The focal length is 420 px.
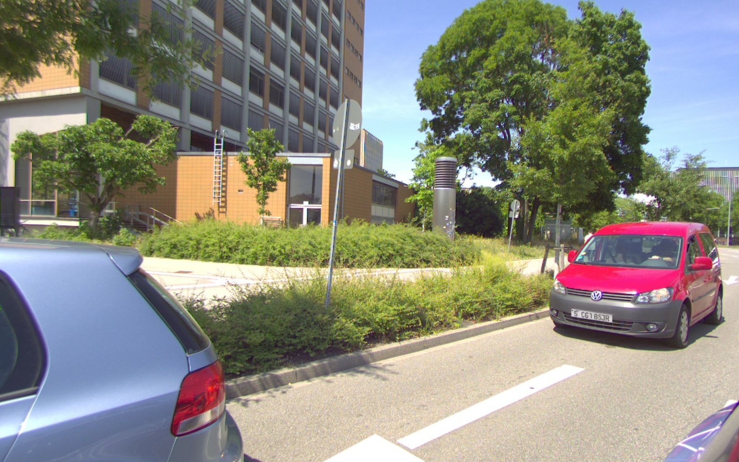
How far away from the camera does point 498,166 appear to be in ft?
111

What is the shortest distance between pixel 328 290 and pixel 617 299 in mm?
3998

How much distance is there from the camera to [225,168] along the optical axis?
927 inches

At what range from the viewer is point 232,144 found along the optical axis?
33514 mm

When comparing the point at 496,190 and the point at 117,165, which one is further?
the point at 496,190

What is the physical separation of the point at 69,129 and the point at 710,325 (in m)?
23.8

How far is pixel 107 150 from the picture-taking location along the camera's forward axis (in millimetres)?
18629

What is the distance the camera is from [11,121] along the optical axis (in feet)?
75.7

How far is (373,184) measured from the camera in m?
28.8

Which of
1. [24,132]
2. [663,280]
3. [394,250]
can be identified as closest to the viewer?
[663,280]

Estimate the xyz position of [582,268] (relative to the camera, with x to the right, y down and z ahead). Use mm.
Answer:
(3390, 578, 6852)

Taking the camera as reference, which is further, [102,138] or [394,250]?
[102,138]

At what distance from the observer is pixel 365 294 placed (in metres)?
6.02

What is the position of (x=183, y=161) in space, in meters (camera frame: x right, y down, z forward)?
(-10.81, -3.87, 24.11)

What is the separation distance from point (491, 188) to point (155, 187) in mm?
21444

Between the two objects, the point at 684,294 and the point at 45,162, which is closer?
the point at 684,294

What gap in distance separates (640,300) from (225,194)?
21.5 meters

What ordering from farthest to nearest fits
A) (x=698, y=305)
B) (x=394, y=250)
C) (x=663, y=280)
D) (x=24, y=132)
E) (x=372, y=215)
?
(x=372, y=215) > (x=24, y=132) > (x=394, y=250) > (x=698, y=305) > (x=663, y=280)

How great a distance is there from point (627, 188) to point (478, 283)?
31.2 m

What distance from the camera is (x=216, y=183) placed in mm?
23595

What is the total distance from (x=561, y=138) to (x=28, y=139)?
71.7 ft

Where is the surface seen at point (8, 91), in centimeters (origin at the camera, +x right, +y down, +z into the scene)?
(-353, -131, 400)

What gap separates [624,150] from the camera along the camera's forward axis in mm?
32975
